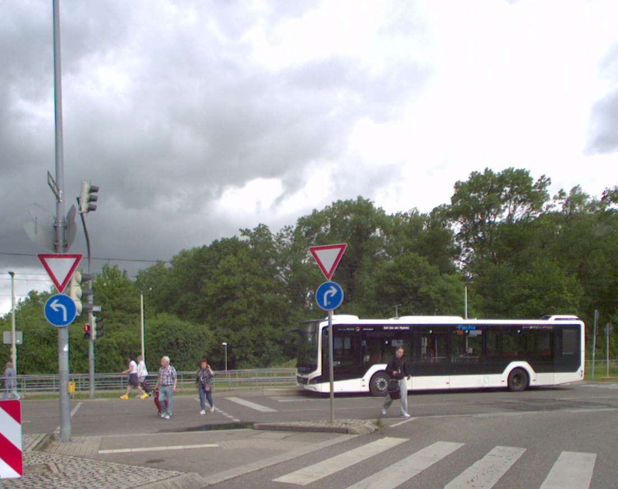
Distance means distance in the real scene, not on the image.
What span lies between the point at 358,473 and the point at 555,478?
244 cm

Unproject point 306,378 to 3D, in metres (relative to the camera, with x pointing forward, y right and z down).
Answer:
(19.75, -0.12, 4.88)

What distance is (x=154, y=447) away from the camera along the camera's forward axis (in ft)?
28.5

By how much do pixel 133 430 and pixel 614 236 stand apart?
63.0 metres

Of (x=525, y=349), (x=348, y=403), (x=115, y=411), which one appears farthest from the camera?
(x=525, y=349)

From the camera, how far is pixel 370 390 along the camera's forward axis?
19721mm

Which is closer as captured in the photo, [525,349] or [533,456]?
[533,456]

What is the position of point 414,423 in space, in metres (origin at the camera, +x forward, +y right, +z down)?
(11.79, 2.37, 3.93)

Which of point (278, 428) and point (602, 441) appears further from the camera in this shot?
point (278, 428)

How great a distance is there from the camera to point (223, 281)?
63855 millimetres

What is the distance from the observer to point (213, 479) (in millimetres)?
6310

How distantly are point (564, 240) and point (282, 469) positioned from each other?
218ft

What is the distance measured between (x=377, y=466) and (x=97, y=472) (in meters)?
3.75

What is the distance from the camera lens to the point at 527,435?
10.0m

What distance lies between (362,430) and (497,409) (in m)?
5.89

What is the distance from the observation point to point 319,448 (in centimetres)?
860

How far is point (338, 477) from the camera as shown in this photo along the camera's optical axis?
6538mm

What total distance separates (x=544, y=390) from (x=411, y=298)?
2582 centimetres

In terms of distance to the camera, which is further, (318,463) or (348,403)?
(348,403)

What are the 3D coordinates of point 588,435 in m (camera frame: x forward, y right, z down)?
(10.00, 5.26, 3.52)

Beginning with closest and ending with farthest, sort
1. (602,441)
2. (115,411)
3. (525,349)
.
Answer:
1. (602,441)
2. (115,411)
3. (525,349)

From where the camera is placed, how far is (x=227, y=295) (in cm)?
7196

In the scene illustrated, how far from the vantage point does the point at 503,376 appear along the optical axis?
21.5 m
